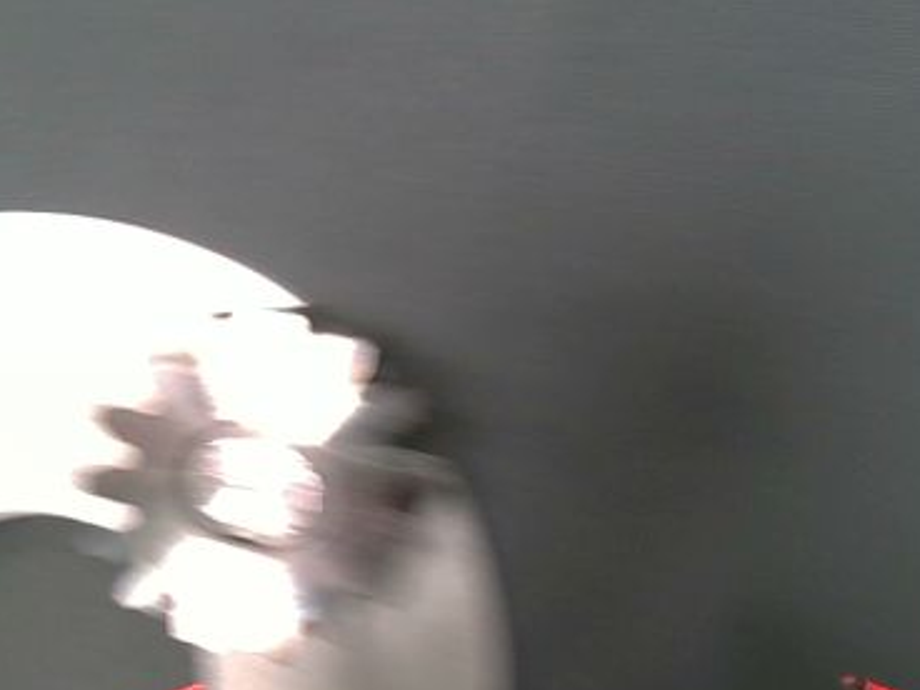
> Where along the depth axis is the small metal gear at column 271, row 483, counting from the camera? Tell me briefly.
133 millimeters, roughly.
